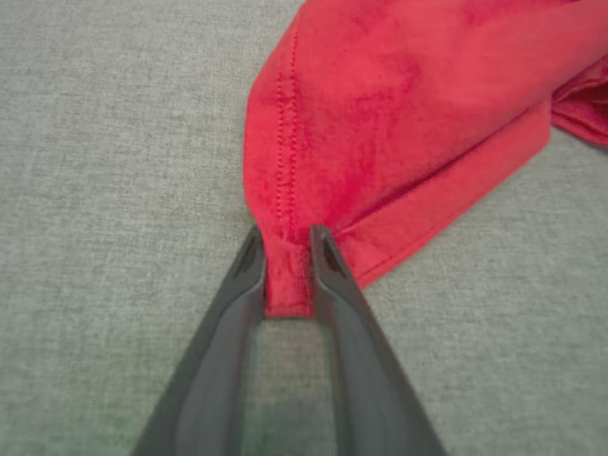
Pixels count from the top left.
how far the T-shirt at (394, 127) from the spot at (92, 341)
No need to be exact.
Straight line: 11 cm.
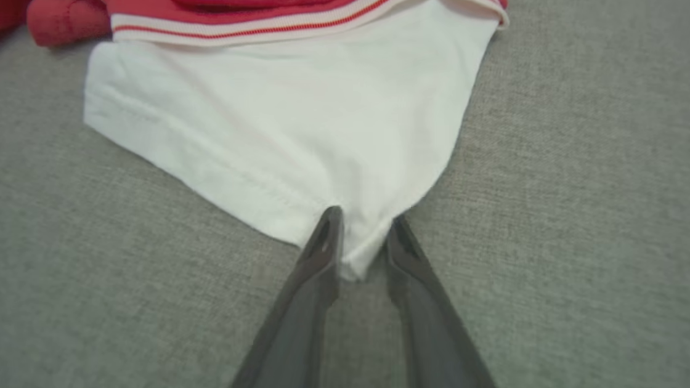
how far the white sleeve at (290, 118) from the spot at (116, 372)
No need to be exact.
Straight line: 10 cm.
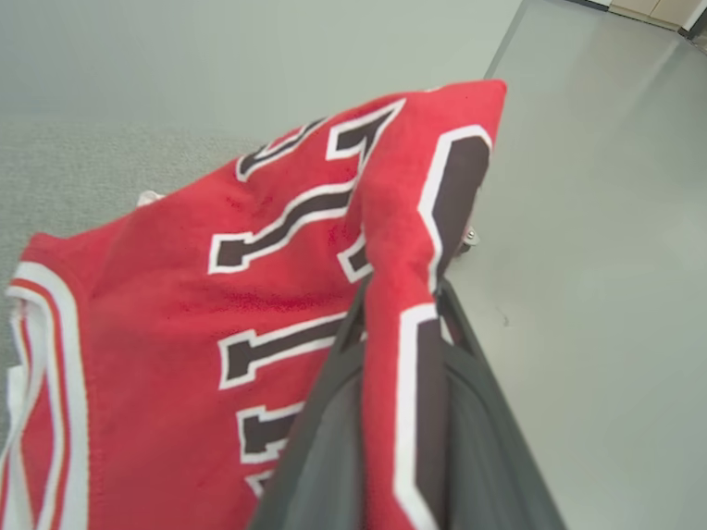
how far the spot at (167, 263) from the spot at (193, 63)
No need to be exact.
Straight line: 55 cm.
